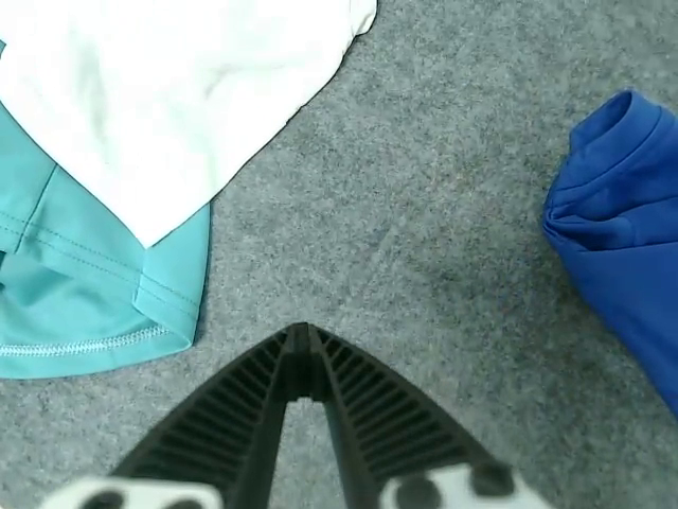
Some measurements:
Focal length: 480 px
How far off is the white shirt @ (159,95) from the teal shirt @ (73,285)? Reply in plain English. The distance from the teal shirt @ (73,285) to the white shirt @ (159,95) is 4.3 in.
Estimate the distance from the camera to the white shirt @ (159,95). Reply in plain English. Along the camera's viewing axis, the white shirt @ (159,95) is 9.7 in out.
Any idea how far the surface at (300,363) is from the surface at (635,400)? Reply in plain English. distance from the surface at (300,363) to the surface at (635,400) is roughly 9.3 in
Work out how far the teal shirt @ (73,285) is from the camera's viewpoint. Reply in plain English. The teal shirt @ (73,285) is at a depth of 10.0 in.
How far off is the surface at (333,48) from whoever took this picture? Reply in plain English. The depth of the surface at (333,48) is 10.4 in.
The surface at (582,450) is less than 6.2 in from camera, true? No.
